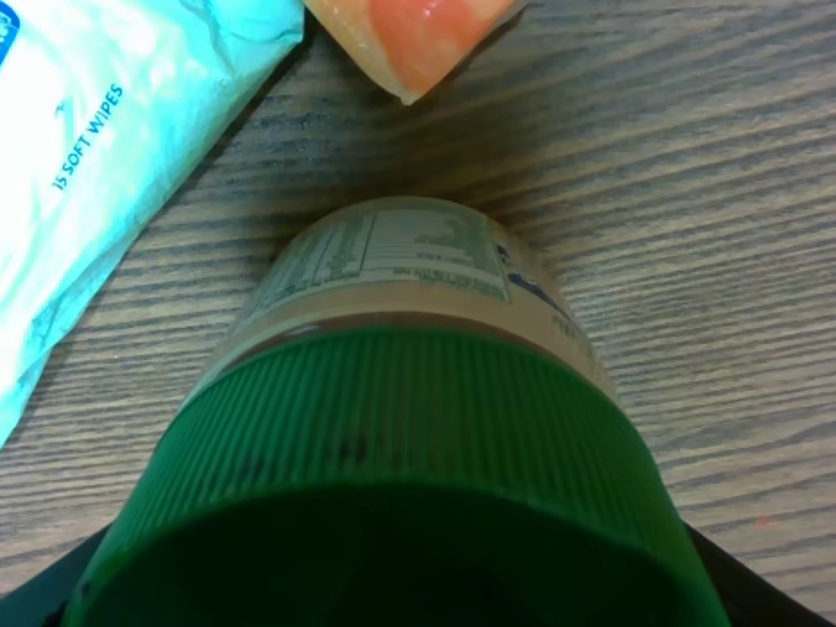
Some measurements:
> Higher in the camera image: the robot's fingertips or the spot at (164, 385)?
the spot at (164, 385)
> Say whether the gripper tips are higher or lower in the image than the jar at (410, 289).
lower
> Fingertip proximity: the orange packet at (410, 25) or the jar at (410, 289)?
the jar
